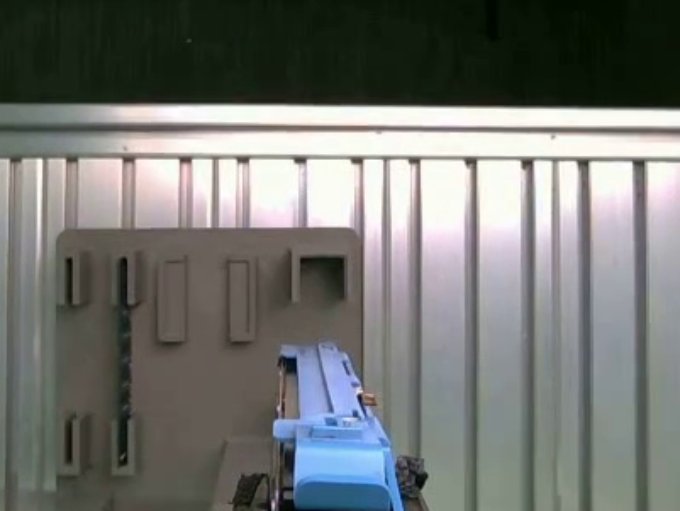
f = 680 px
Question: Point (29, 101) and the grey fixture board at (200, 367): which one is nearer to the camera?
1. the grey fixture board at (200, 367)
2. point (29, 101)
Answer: 1.

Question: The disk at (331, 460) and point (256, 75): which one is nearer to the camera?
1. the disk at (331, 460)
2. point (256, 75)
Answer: 1.

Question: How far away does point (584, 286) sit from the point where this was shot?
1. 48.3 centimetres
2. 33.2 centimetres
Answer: 1.

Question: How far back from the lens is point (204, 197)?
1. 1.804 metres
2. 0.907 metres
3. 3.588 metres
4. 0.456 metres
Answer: 4.

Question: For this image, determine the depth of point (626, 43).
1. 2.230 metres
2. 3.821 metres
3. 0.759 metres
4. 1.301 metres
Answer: 4.

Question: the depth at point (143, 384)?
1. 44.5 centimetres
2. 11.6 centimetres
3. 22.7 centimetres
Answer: 1.

